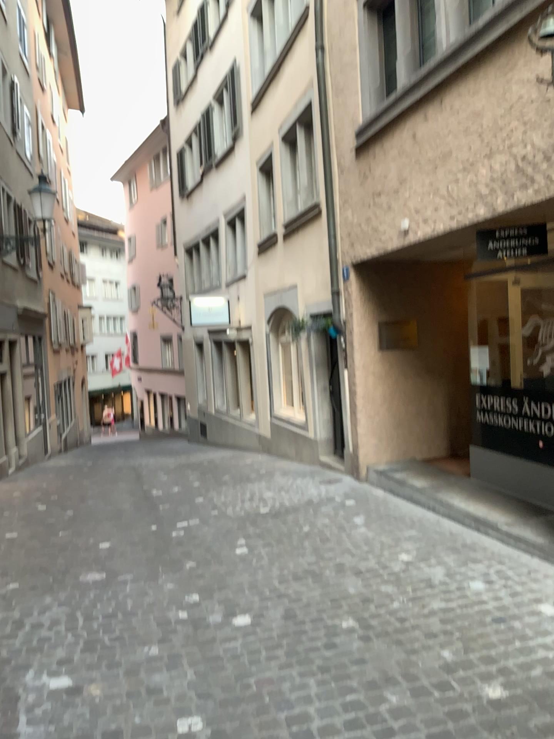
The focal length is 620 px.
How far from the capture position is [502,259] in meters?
4.88

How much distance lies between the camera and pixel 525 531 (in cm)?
472

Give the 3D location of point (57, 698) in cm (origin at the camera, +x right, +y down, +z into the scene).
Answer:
(-101, 152, 285)

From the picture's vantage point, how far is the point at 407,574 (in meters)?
4.11

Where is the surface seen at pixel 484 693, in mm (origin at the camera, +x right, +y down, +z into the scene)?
(896, 1411, 2693)

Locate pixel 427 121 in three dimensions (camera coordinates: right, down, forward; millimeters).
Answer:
(1198, -1979, 4996)

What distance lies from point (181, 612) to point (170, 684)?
2.80ft

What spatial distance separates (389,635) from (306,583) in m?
0.93

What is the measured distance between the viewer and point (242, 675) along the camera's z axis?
3016mm

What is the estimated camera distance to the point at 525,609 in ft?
11.4

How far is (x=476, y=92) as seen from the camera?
450cm

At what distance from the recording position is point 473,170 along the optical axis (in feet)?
15.0

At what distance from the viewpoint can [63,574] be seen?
14.9 ft

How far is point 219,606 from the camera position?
3.87m

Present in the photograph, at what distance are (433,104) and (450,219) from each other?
93 cm
